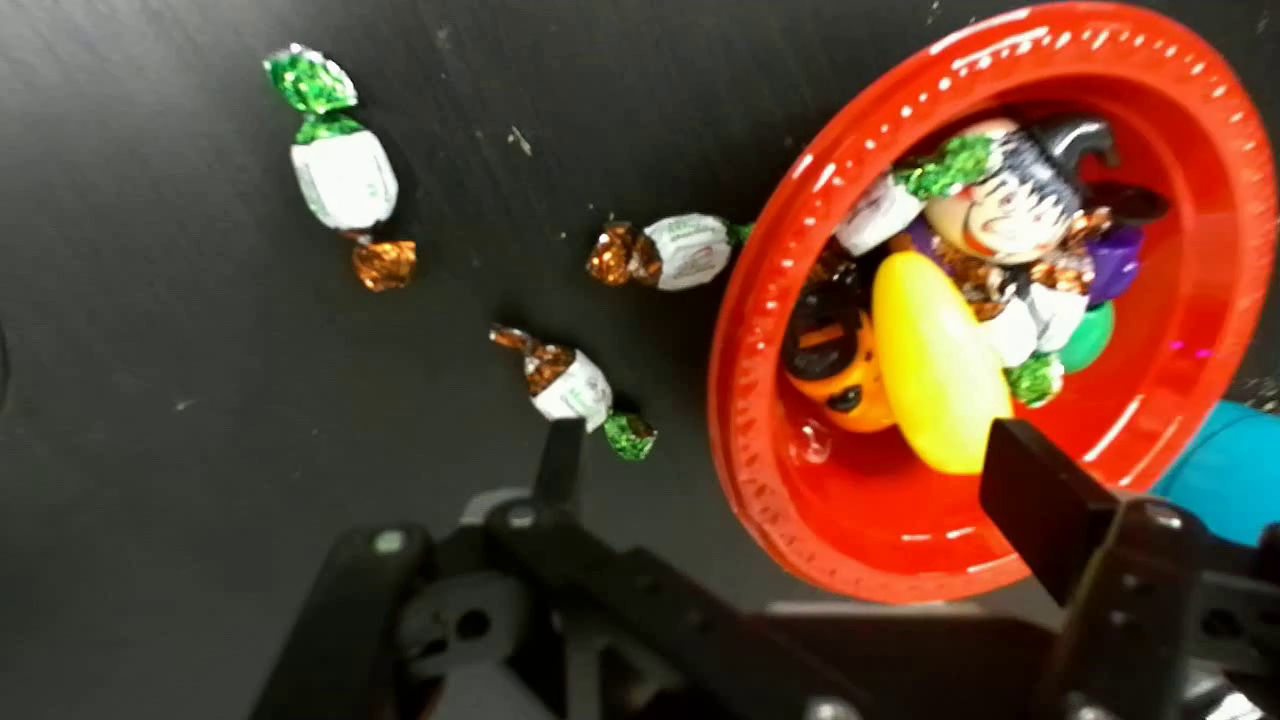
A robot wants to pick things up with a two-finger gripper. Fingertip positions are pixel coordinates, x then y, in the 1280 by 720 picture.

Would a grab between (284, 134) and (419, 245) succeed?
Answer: No

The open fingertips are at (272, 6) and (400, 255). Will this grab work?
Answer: No

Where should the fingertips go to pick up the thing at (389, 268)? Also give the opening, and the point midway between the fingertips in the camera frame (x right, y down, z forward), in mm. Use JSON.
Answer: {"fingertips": [[259, 188], [435, 158]], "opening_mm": 44, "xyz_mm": [-76, -48, 188]}

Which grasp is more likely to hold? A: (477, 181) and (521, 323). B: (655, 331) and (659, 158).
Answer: B

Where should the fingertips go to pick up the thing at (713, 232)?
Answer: [[648, 178], [656, 318]]

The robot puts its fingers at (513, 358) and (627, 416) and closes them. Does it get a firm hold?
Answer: No

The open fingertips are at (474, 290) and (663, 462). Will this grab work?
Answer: Yes

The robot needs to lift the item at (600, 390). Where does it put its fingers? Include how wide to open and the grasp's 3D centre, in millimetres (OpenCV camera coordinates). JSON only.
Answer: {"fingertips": [[521, 432], [624, 344]], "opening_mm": 43, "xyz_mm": [-23, 9, 231]}

